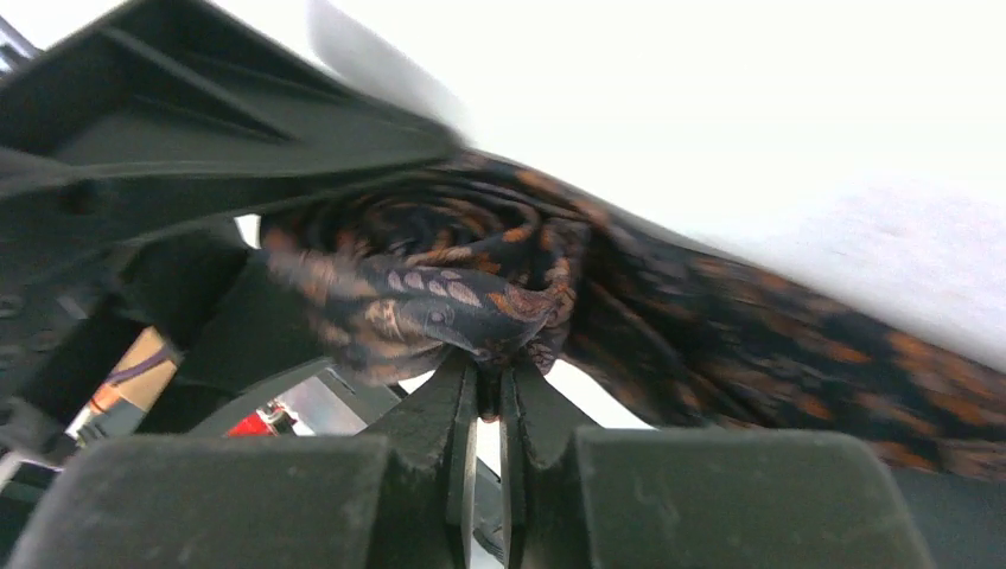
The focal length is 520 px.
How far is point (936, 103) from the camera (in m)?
0.070
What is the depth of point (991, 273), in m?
0.079
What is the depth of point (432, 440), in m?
0.075
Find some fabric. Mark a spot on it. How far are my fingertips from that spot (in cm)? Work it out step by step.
Where the fingertips would meet: at (488, 347), depth ≈ 14.9 cm
Fabric: at (476, 260), depth ≈ 12.1 cm
Ahead = object depth - fingertip depth = 12.1 - 14.9 = -2.8 cm
Right of the fingertips ≈ -0.2 cm
Down from the fingertips ≈ -2.4 cm
Distance = √(ahead² + right² + down²) = √((-2.8)² + (-0.2)² + (-2.4)²) = 3.7 cm
